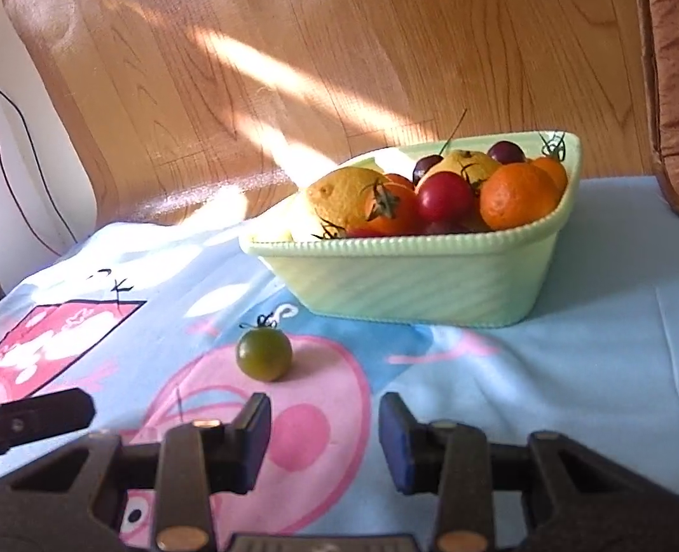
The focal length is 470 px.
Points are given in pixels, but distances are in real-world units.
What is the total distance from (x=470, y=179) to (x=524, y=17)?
0.201 meters

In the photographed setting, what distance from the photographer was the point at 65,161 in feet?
2.058

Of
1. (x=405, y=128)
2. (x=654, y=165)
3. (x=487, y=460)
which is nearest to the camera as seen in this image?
(x=487, y=460)

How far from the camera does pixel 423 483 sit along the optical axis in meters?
0.090

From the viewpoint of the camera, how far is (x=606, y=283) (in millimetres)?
210

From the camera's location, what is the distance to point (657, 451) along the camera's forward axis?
0.122 metres

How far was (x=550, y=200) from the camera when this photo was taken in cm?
18.8

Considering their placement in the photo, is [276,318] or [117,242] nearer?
[276,318]

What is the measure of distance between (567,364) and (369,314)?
10.4cm

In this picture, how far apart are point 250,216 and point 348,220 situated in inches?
10.41

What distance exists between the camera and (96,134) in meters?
0.570

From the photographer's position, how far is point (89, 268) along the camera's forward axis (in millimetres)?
496

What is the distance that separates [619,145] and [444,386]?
0.961ft

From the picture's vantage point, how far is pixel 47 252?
688 millimetres

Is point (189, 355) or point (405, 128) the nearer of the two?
point (189, 355)

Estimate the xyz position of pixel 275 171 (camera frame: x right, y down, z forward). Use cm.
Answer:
(-6.8, -11.3, 50.0)

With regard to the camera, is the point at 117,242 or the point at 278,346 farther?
the point at 117,242

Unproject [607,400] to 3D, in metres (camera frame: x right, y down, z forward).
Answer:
(0.098, 0.044, 0.149)

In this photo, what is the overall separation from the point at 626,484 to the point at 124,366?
290mm

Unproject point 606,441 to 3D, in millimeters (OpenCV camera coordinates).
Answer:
(90, 55, 134)

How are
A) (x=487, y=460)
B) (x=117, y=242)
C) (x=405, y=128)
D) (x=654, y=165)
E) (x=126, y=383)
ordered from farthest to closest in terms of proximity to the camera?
(x=117, y=242) → (x=405, y=128) → (x=654, y=165) → (x=126, y=383) → (x=487, y=460)

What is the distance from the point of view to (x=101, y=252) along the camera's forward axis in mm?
519

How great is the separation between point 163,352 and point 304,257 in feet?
0.402
